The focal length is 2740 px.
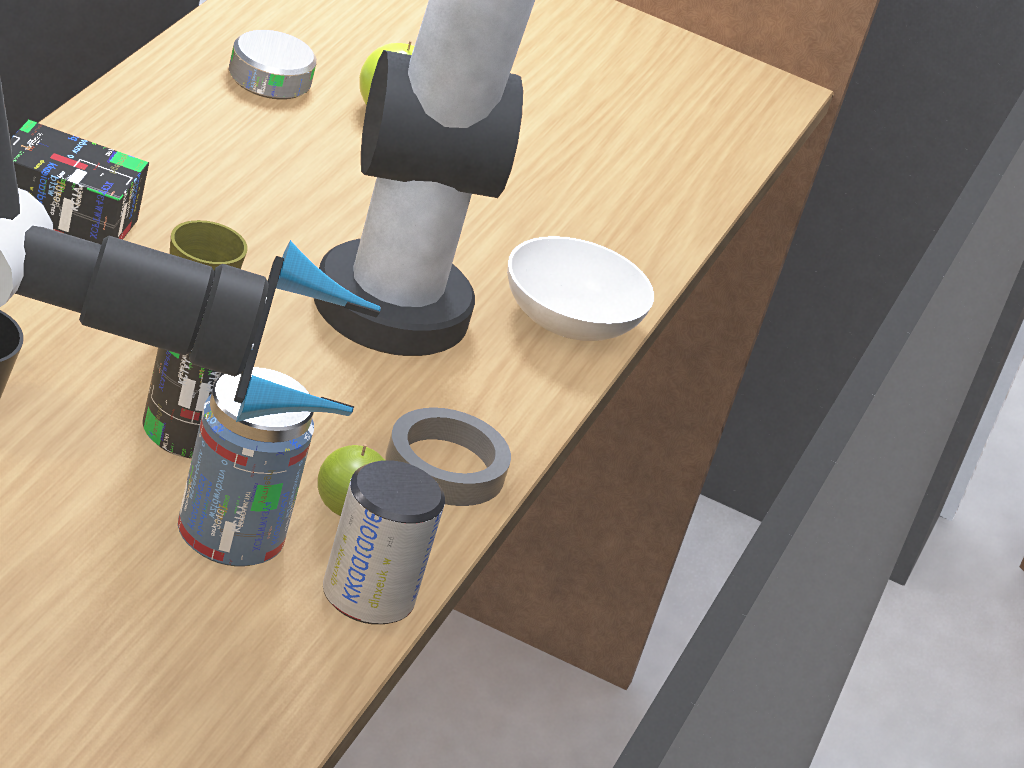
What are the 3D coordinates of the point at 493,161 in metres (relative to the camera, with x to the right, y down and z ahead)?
(-0.016, -0.189, 2.336)

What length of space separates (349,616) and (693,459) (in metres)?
1.30

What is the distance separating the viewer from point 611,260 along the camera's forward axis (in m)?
2.58

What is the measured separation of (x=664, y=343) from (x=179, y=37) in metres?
0.79

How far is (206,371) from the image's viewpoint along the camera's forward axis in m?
2.18

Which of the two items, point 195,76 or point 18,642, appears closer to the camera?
point 18,642

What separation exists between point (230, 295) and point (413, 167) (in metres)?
0.52

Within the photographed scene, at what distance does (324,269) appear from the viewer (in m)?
2.45

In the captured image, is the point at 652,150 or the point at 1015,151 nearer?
the point at 1015,151

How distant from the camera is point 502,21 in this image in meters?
2.24

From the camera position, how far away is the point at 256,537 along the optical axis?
83.31 inches

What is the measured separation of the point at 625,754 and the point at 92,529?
0.82m

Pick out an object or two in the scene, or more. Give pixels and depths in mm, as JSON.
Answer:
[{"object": "bowl", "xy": [578, 288], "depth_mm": 2580}]

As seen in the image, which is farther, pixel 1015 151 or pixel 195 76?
pixel 195 76

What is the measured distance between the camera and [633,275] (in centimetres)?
256.6

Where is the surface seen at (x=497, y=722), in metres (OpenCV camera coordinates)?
(-0.018, 0.426, 3.453)

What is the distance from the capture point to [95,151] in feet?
8.06

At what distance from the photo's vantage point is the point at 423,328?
2414mm
